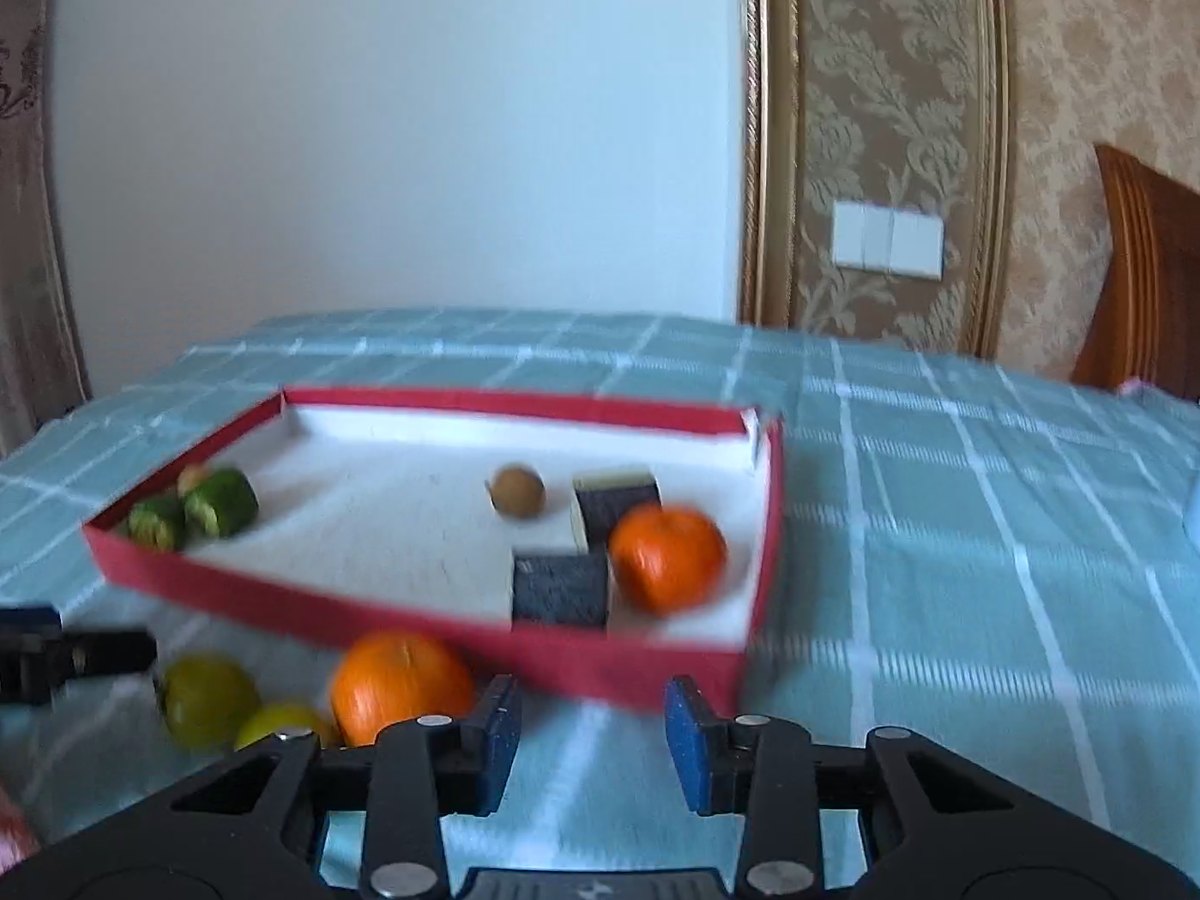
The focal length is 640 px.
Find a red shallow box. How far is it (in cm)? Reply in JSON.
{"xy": [377, 528], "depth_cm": 29.7}
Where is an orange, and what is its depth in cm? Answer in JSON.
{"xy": [668, 556], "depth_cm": 22.8}
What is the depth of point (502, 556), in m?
0.278
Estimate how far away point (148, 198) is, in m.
0.794
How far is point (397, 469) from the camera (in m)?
0.348
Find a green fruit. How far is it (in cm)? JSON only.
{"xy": [211, 695], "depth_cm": 17.1}
